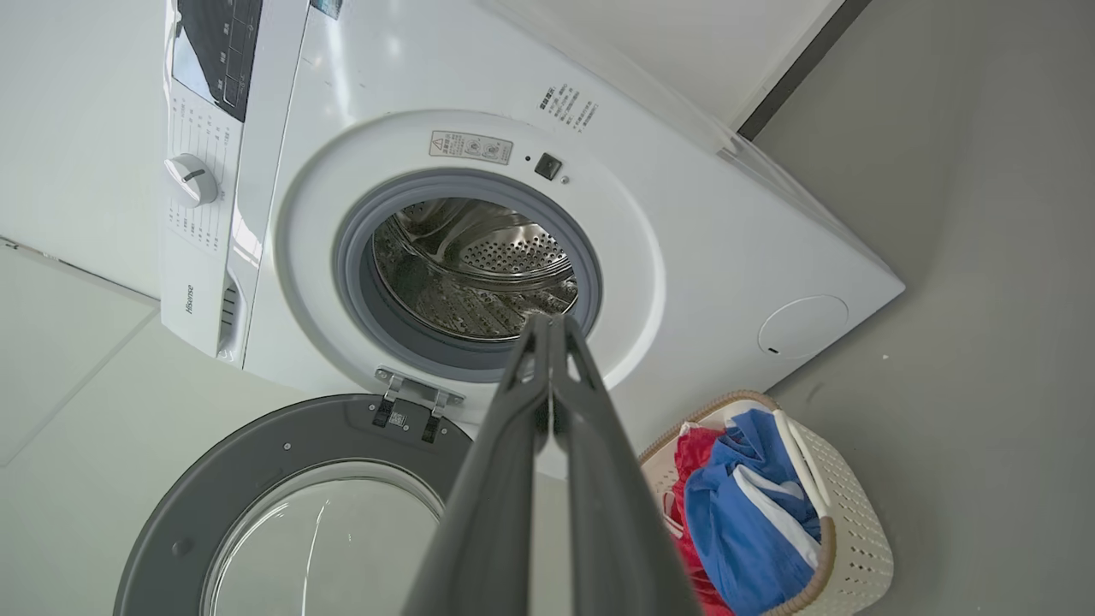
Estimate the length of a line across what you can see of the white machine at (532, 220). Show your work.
Real size ≈ 79.1 cm
Opposite edges: (175, 192), (866, 248)
Size in pixels = √((866 − 175)² + (248 − 192)²) = 693 px
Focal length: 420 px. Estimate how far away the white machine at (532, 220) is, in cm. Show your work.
Distance from the camera = focal length × real size ÷ size in pixels = 420 × 79.1 ÷ 693 = 47.9 cm
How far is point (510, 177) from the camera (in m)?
0.451
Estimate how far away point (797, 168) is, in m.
0.806
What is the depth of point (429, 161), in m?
0.440
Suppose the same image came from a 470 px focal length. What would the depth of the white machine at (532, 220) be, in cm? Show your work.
Distance from the camera = focal length × real size ÷ size in pixels = 470 × 79.1 ÷ 693 = 53.6 cm
